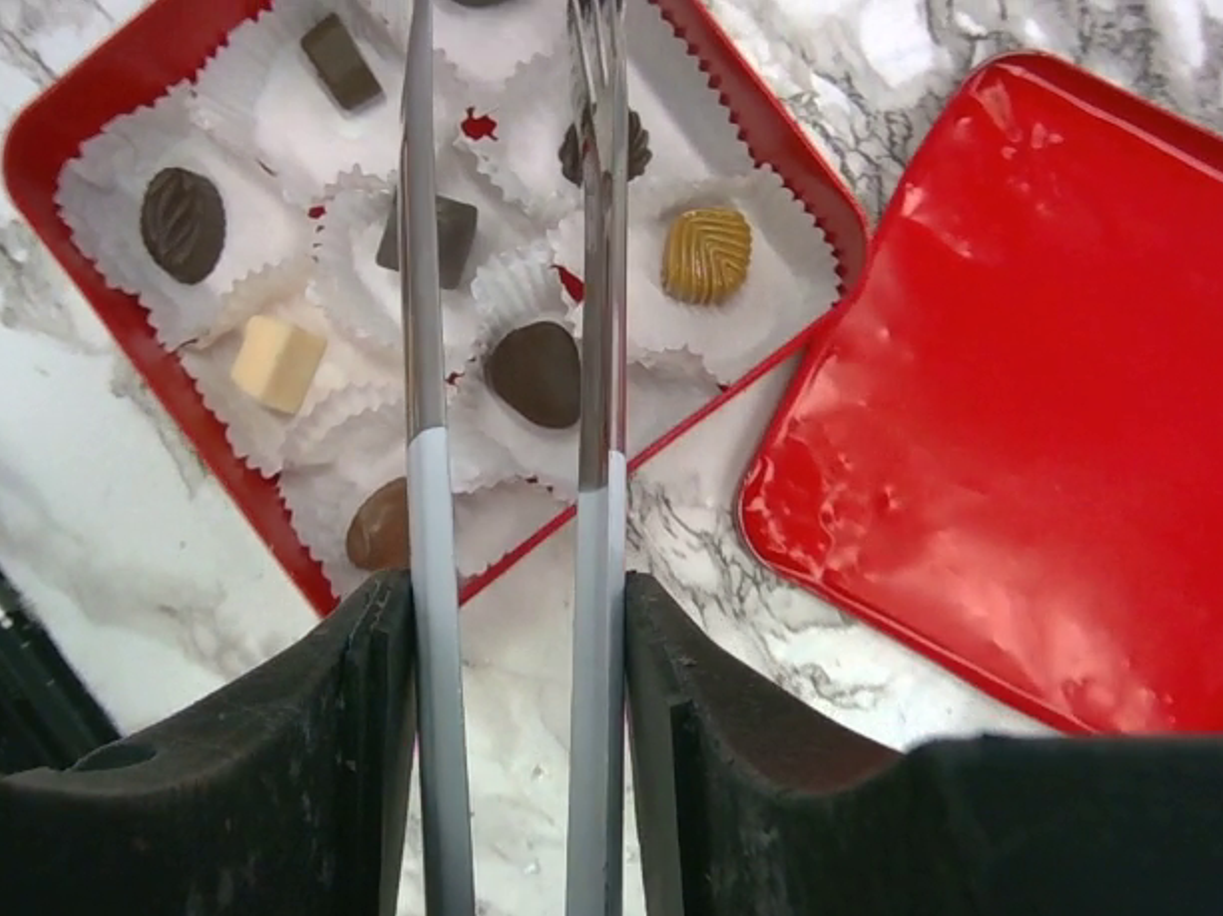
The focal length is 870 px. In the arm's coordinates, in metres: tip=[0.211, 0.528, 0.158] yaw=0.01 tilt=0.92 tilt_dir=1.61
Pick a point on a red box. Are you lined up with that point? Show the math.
Red box: at (168, 40)
Spot straight below the gripper: (552, 555)
Gap right in the picture ≈ -0.108 m
Gap up in the picture ≈ 0.151 m
Picture right, in the arm's axes = (cos(yaw), sin(yaw)) = (cos(0.01), sin(0.01)) = (1.000, 0.010)
Picture up, in the arm's axes = (-sin(yaw), cos(yaw)) = (-0.010, 1.000)
Move = gap right × picture right + gap up × picture up = -0.108 × (1.000, 0.010) + 0.151 × (-0.010, 1.000) = (-0.110, 0.150) m
Target = tip + move = (0.211, 0.528) + (-0.110, 0.150) = (0.101, 0.678) m
Distance to move = √((-0.110)² + 0.150²) = 0.186 m
Lined up (within 0.02 m)? 0.186 ≥ 0.02, so no
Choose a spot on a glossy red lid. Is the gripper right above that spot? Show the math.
Glossy red lid: at (1072, 465)
Spot straight below the gripper: (552, 555)
Gap right in the picture ≈ 0.169 m
Gap up in the picture ≈ 0.028 m
Picture right, in the arm's axes = (cos(yaw), sin(yaw)) = (cos(0.01), sin(0.01)) = (1.000, 0.010)
Picture up, in the arm's axes = (-sin(yaw), cos(yaw)) = (-0.010, 1.000)
Move = gap right × picture right + gap up × picture up = 0.169 × (1.000, 0.010) + 0.028 × (-0.010, 1.000) = (0.169, 0.030) m
Target = tip + move = (0.211, 0.528) + (0.169, 0.030) = (0.380, 0.558) m
Distance to move = √(0.169² + 0.030²) = 0.172 m
Lined up (within 0.02 m)? 0.172 ≥ 0.02, so no
